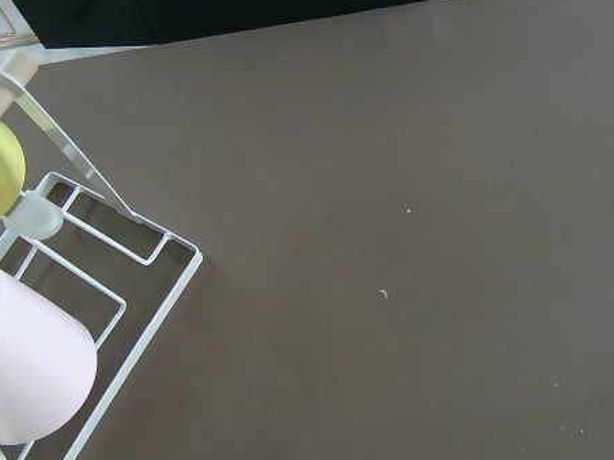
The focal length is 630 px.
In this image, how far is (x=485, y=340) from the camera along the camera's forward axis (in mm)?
411

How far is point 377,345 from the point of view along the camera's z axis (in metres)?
0.414

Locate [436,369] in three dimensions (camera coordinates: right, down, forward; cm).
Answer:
(8.4, 9.0, 40.6)

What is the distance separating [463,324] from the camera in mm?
416

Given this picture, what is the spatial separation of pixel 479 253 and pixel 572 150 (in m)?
0.107

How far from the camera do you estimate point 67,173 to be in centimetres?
47.5

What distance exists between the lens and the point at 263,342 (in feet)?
1.375

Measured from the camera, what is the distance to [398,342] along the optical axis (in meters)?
0.414

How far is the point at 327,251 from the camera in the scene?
1.445 feet

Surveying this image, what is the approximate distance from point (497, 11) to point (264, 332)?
1.027 feet

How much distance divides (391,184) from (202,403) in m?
0.200

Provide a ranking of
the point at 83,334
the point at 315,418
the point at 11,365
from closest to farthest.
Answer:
the point at 11,365
the point at 83,334
the point at 315,418

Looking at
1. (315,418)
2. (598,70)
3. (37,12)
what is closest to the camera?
(315,418)

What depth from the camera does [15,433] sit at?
0.309m

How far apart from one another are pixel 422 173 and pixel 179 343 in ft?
0.685

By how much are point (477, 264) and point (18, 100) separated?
0.296 m

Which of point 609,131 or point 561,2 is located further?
point 561,2

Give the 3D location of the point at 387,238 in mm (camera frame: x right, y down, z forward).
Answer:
(56, 6, 441)

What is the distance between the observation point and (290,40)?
20.02 inches

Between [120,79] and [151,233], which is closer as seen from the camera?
[151,233]

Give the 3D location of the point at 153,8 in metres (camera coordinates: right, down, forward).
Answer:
(-0.132, -0.190, 0.552)

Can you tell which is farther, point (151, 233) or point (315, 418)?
point (151, 233)

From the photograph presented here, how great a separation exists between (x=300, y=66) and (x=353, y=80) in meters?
0.044
